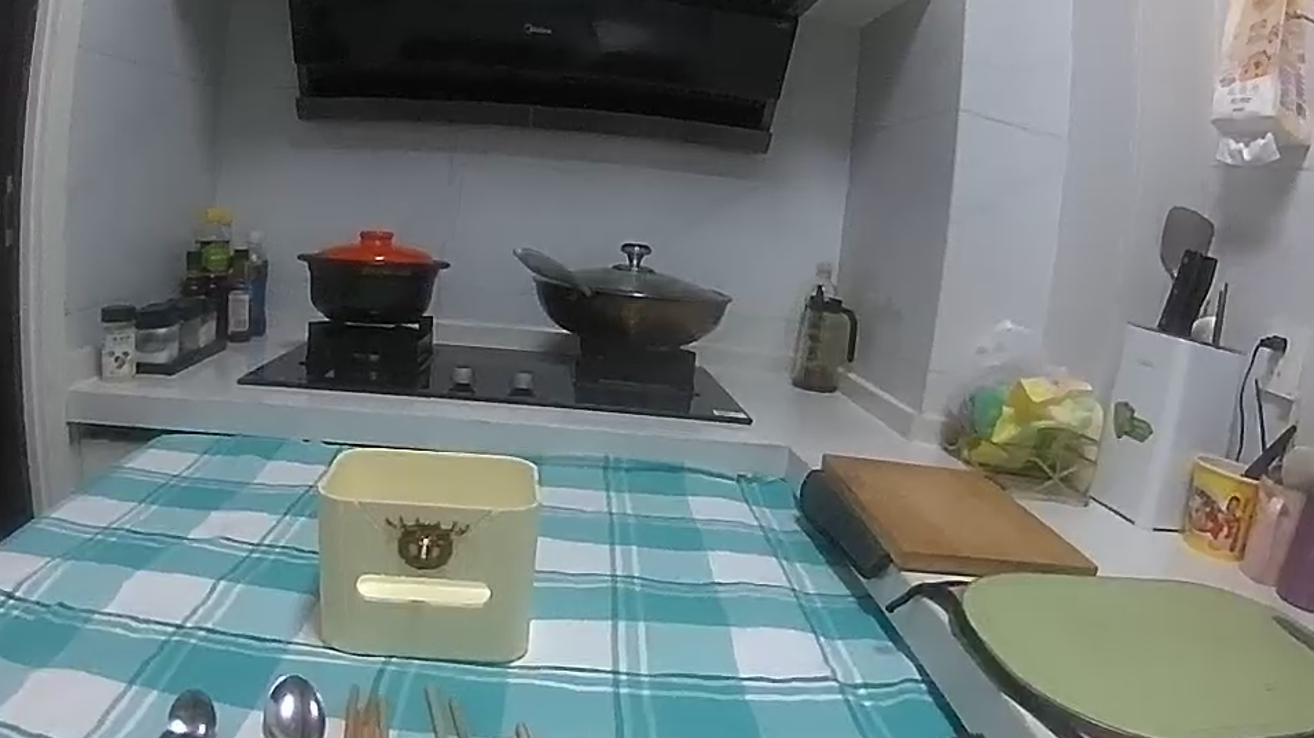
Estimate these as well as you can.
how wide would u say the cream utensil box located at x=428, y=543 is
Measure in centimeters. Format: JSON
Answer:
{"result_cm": 15.6}
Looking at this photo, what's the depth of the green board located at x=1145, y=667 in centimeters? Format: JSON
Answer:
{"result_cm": 51.4}
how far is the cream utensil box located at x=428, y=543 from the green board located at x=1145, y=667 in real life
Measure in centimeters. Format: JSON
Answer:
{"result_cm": 54.2}
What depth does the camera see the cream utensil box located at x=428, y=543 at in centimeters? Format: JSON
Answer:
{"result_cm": 58.8}
